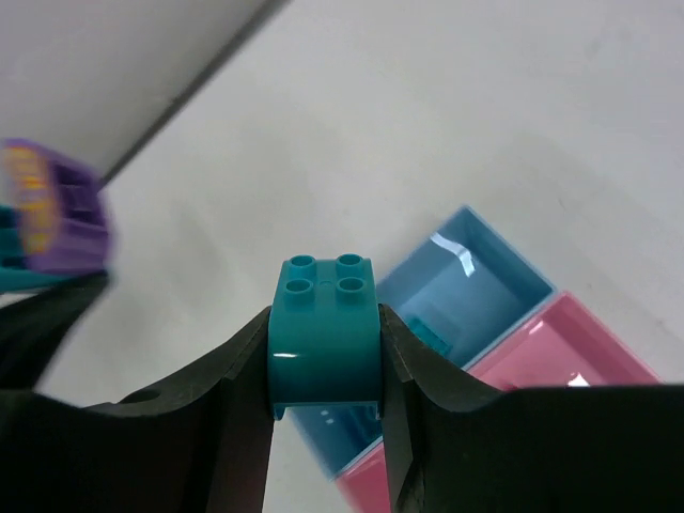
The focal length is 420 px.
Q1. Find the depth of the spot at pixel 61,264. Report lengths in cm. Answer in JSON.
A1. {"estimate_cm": 17.4}

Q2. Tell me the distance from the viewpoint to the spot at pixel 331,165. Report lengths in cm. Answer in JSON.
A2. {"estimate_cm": 39.4}

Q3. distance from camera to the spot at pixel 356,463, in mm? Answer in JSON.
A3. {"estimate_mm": 242}

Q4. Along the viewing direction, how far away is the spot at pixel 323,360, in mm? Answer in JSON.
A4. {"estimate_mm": 112}

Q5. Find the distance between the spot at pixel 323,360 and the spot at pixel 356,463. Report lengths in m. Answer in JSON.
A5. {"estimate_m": 0.159}

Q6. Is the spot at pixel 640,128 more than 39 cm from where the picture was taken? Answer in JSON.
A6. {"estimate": false}

